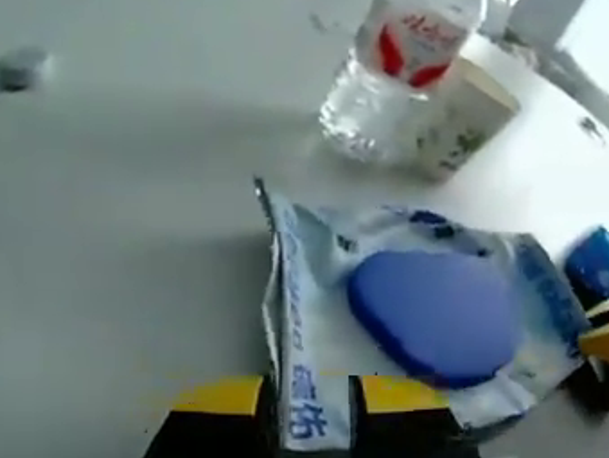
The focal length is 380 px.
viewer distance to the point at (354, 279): 16.6 cm
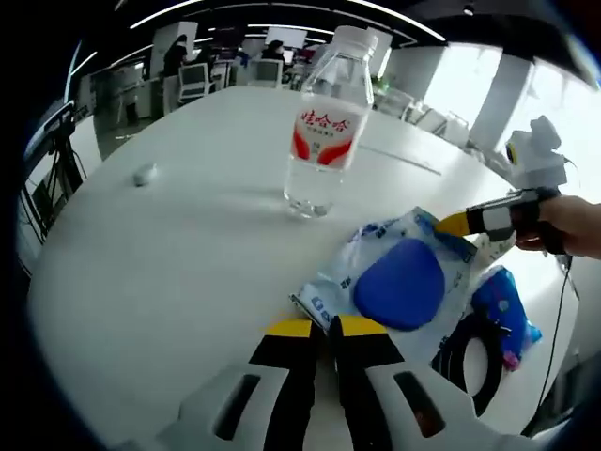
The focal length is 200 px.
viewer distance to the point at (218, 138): 28.3 cm
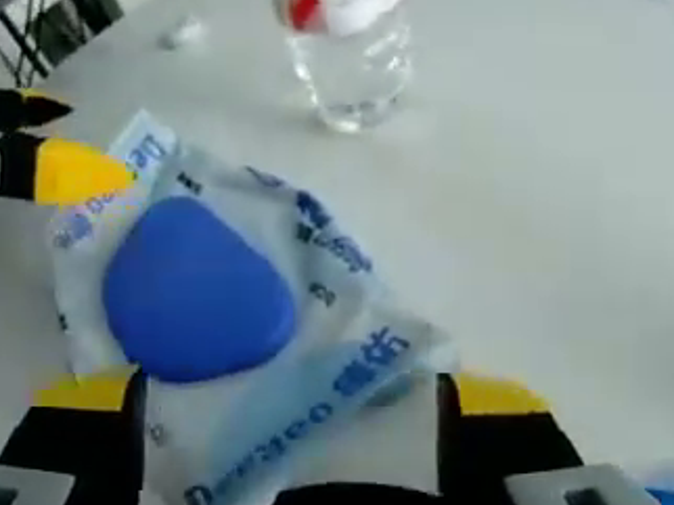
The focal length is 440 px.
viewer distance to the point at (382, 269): 18.0 cm
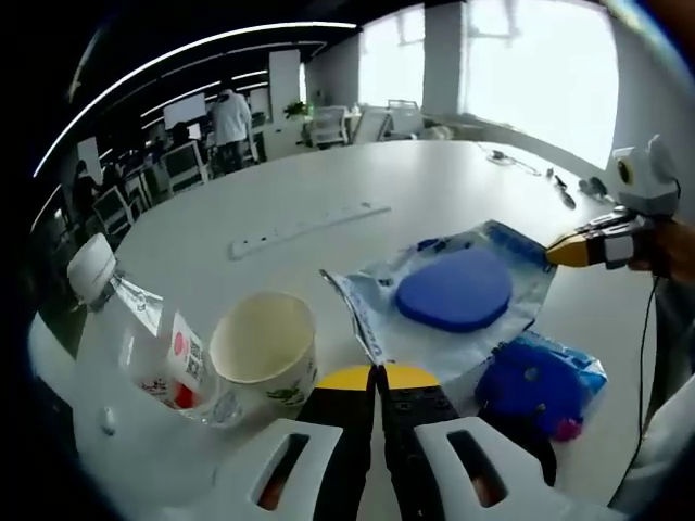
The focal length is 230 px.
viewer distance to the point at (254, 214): 42.2 cm
